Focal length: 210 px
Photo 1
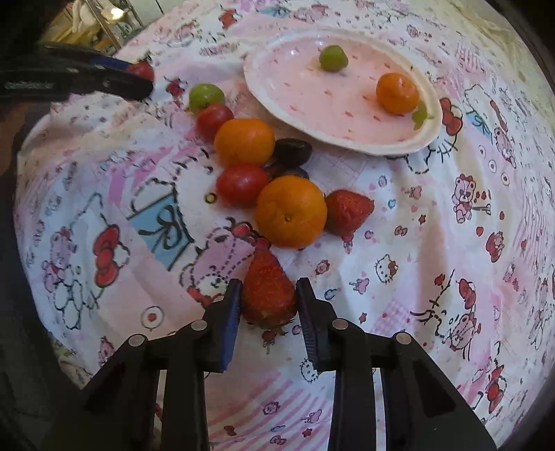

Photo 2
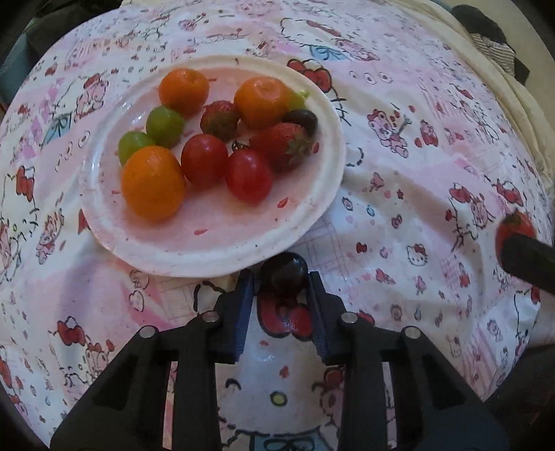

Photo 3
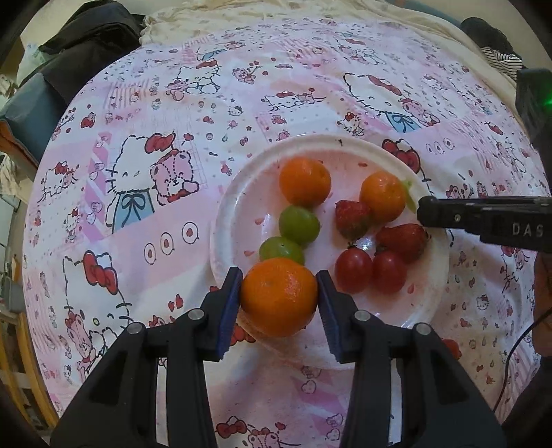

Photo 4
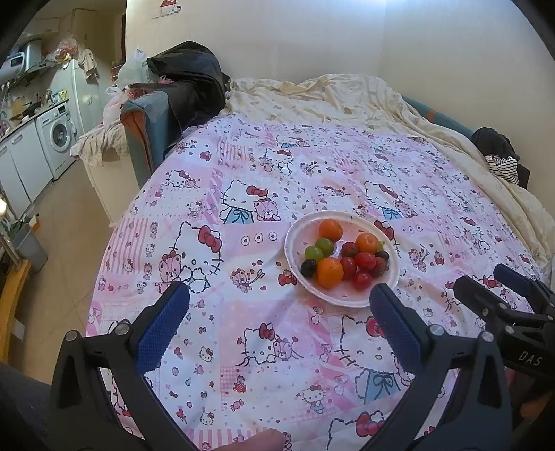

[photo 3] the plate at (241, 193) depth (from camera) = 0.169 m
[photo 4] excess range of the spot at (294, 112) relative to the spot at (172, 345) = 0.794 m
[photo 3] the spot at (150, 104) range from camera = 0.234 m
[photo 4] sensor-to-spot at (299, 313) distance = 0.263 m
